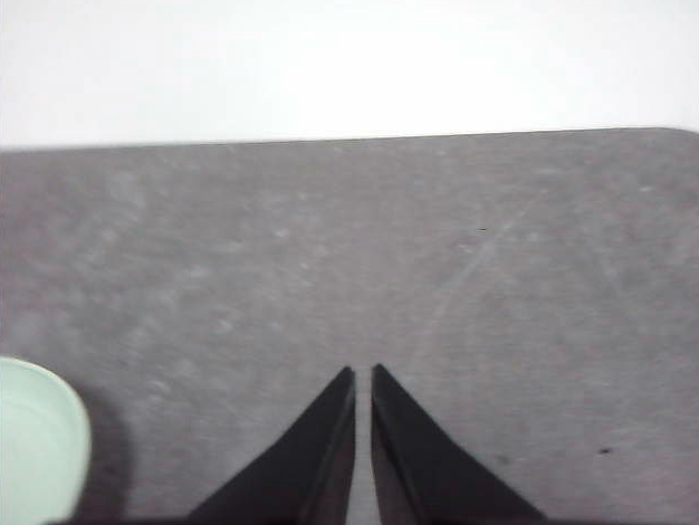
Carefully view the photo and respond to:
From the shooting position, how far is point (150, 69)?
65.0 centimetres

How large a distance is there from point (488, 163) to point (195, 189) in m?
0.345

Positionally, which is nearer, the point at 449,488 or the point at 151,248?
the point at 449,488

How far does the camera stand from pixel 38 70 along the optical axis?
644 mm

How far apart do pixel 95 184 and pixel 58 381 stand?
37.4cm

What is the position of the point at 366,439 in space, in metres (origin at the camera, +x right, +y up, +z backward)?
(0.009, -0.094, -0.266)

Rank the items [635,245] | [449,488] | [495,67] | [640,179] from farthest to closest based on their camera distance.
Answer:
[495,67]
[640,179]
[635,245]
[449,488]

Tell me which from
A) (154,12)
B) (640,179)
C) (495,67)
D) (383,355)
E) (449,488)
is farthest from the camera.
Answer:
(495,67)

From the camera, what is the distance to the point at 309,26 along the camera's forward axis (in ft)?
2.076

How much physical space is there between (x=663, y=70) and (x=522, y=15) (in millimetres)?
208

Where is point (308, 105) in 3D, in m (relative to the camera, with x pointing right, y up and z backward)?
(-0.055, 0.212, -0.683)

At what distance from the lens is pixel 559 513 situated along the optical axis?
0.746 ft

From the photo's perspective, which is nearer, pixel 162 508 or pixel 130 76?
pixel 162 508

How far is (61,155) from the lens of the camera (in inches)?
26.44

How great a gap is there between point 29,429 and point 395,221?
0.329 meters

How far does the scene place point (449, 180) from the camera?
0.568 meters

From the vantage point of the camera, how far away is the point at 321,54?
650mm

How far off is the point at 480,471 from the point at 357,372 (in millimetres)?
236

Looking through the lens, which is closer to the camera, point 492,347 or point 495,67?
point 492,347

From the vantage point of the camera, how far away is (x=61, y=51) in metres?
0.633

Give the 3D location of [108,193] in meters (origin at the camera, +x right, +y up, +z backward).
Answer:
(-0.262, 0.075, -0.558)

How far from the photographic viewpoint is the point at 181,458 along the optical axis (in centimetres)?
26.0

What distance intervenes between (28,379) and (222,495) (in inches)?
10.30
